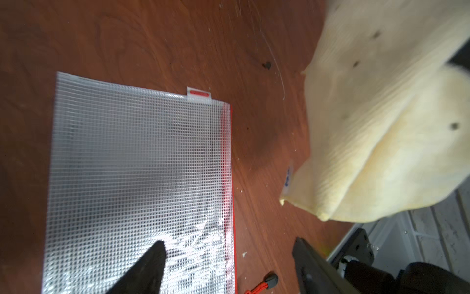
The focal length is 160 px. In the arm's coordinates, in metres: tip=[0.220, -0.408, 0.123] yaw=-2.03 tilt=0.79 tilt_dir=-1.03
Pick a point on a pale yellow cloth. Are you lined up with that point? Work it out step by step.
Pale yellow cloth: pixel (387, 101)
Spot straight below the gripper: (188, 211)
Offset right in the image ≈ 0.060 m
Offset up in the image ≈ 0.070 m
Image right, in the arm's axes = (cos(yaw), sin(yaw)) = (cos(-2.03), sin(-2.03)) = (-0.443, -0.896)
Image up, in the arm's axes = (-sin(yaw), cos(yaw)) = (0.896, -0.443)
Move = offset right × image right + offset up × image up = 0.060 × (-0.443, -0.896) + 0.070 × (0.896, -0.443) = (0.036, -0.085) m
Target = tip + move = (0.220, -0.408) + (0.036, -0.085) = (0.256, -0.493) m
Distance to move = √(0.036² + (-0.085)²) = 0.092 m
Lined up (within 0.02 m)? 0.092 ≥ 0.02, so no
